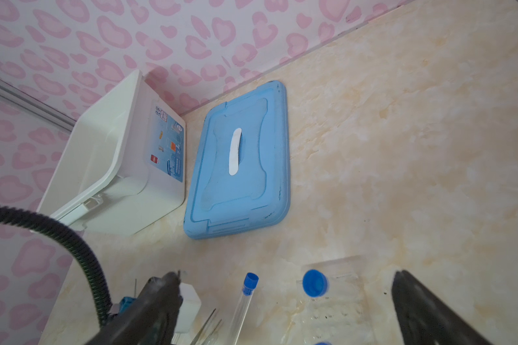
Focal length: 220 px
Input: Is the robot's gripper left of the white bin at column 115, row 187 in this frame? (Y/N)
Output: N.
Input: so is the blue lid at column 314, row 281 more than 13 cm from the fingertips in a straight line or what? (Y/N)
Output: N.
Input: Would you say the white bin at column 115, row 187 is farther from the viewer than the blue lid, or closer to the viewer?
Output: farther
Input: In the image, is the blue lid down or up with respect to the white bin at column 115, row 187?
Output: down
